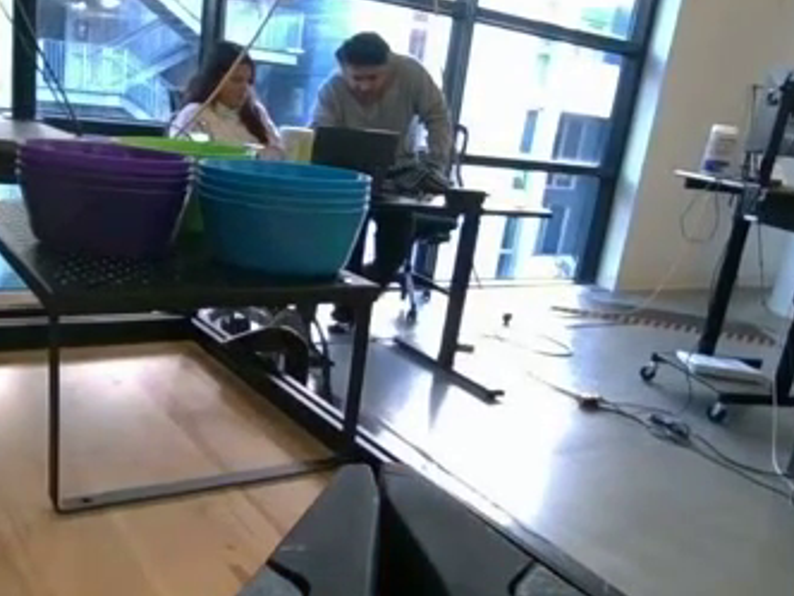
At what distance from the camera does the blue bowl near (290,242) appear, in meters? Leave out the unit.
0.500
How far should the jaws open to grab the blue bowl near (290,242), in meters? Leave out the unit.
0.042
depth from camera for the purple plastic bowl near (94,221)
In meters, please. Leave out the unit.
0.504
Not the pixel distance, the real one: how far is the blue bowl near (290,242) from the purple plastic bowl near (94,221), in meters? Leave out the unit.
0.128
